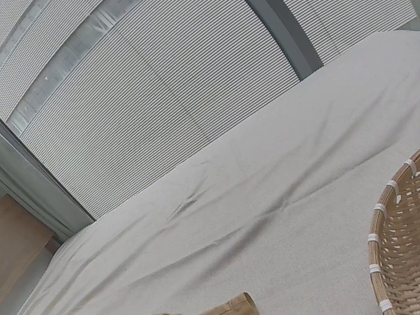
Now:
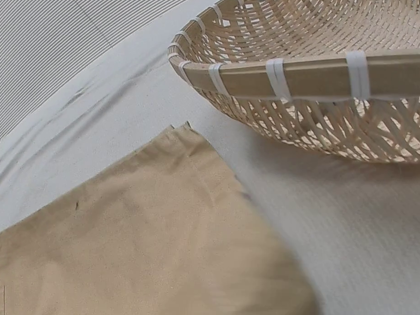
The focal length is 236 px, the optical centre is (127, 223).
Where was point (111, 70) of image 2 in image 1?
[226, 180]
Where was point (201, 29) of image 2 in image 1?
[382, 218]
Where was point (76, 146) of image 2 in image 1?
[207, 288]
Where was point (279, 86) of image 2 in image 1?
moved
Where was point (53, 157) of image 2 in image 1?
[177, 290]
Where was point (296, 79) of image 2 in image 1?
moved
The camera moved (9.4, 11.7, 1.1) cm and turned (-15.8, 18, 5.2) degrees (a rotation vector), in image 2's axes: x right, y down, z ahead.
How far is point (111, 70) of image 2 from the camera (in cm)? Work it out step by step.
Same point in image 1: (226, 180)
Lens distortion: too large to triangulate
Depth by eye: about 54.8 cm
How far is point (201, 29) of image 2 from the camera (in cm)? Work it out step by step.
Same point in image 1: (382, 218)
Lens distortion: too large to triangulate
Depth by eye: about 18.0 cm
